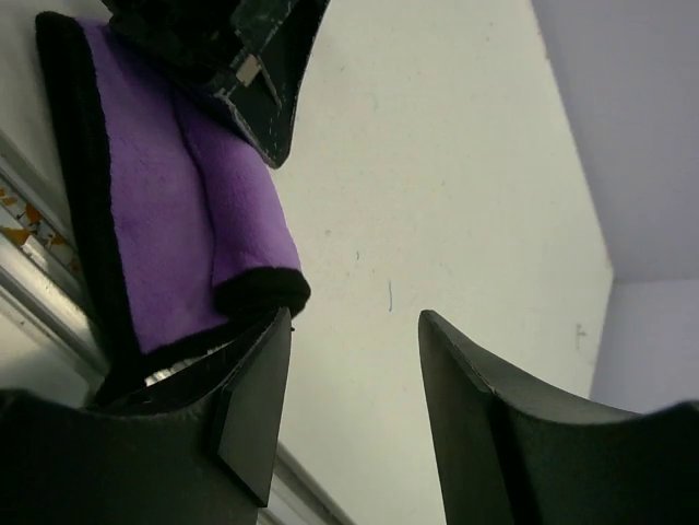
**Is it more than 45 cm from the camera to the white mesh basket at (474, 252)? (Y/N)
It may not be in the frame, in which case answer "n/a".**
n/a

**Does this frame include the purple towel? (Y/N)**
Y.

